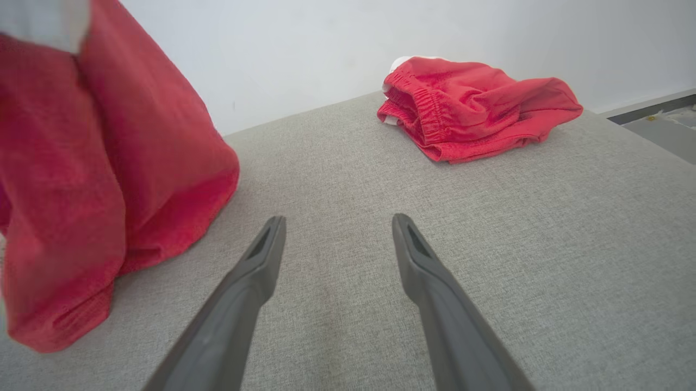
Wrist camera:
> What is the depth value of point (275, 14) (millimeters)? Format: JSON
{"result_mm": 471}
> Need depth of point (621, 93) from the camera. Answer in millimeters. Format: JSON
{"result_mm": 662}
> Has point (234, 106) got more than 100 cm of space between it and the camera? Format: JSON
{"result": false}
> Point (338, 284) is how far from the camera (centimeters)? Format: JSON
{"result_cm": 17.8}
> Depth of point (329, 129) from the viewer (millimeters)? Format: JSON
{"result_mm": 339}
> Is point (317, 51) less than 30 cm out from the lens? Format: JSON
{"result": false}
